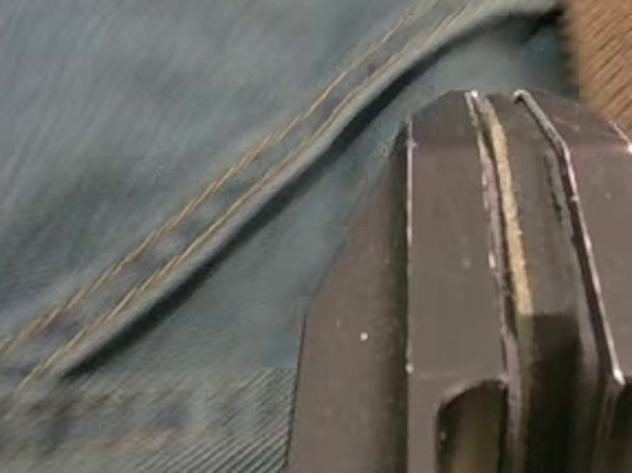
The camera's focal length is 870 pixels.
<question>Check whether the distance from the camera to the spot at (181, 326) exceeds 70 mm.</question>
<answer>Yes.</answer>
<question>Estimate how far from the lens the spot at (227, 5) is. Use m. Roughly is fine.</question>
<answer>About 0.17 m.</answer>
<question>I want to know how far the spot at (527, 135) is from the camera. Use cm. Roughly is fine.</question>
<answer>About 8 cm.</answer>
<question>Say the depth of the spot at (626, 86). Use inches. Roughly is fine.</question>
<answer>About 6 in.</answer>
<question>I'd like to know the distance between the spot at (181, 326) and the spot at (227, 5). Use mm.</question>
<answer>About 67 mm.</answer>
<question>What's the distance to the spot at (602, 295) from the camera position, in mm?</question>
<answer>About 60 mm.</answer>
